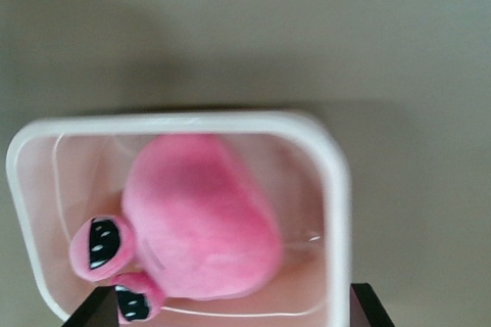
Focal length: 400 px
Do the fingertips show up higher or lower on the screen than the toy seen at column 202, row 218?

lower

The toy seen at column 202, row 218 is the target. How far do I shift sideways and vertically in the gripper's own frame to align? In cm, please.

left: 4.2 / down: 3.0

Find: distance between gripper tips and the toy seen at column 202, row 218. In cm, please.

21.1

